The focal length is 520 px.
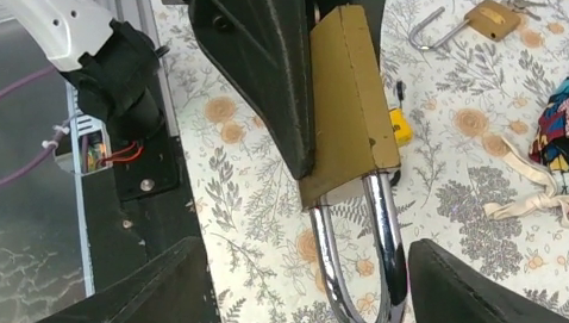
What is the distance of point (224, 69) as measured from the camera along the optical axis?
19.9cm

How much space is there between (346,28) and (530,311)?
9.2 centimetres

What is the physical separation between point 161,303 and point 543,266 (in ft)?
1.634

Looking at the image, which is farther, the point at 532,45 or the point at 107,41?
the point at 532,45

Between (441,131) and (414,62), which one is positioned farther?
(414,62)

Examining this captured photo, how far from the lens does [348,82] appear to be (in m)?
0.147

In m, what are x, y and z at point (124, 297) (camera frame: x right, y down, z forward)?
(-0.030, 0.025, 0.097)

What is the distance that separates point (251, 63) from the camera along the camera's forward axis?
192 millimetres

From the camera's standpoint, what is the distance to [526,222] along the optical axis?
52.9 cm

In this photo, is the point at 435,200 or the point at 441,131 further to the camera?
the point at 441,131

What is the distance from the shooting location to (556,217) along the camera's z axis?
0.528m

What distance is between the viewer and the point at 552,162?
0.546m

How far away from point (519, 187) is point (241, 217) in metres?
0.307

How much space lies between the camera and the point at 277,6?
159mm

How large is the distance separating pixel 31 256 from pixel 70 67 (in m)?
0.214

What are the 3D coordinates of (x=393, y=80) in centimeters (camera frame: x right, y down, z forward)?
(13.7, -10.1, 64.3)

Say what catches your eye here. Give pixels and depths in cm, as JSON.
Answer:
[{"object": "padlock", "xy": [349, 88], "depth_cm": 14.7}, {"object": "shackle", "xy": [361, 273], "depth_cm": 52.0}]

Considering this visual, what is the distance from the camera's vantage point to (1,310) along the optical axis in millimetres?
536
